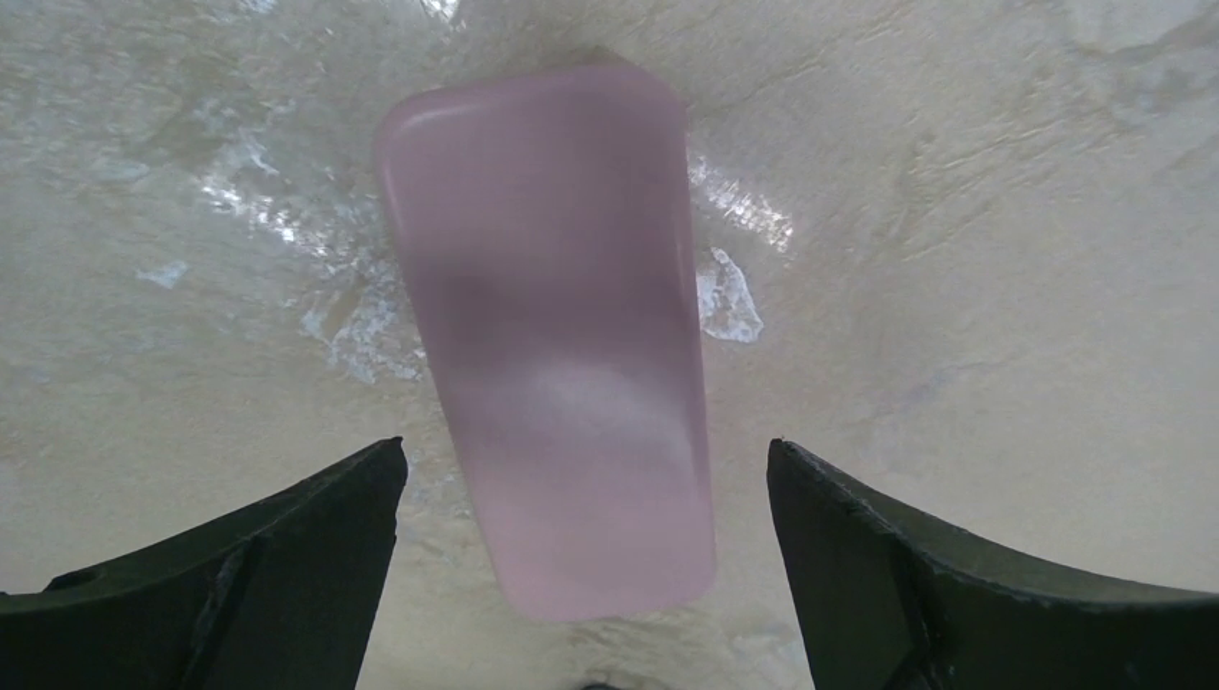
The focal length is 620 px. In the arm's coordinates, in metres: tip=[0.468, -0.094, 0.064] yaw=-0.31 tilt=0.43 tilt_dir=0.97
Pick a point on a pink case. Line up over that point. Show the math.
Pink case: pixel (531, 166)
Spot straight below the gripper: (579, 412)
Error right in the picture ≈ -0.009 m
Error up in the picture ≈ 0.064 m
Picture right, in the arm's axes = (cos(yaw), sin(yaw)) = (cos(-0.31), sin(-0.31)) = (0.952, -0.305)
Picture up, in the arm's axes = (-sin(yaw), cos(yaw)) = (0.305, 0.952)
Move = error right * picture right + error up * picture up = -0.009 * (0.952, -0.305) + 0.064 * (0.305, 0.952) = (0.011, 0.064) m
Target = tip + move = (0.468, -0.094) + (0.011, 0.064) = (0.479, -0.030) m
Distance to move = sqrt(0.011^2 + 0.064^2) = 0.065 m
Lined up before moving (within 0.02 m)? 0.065 >= 0.02, so no
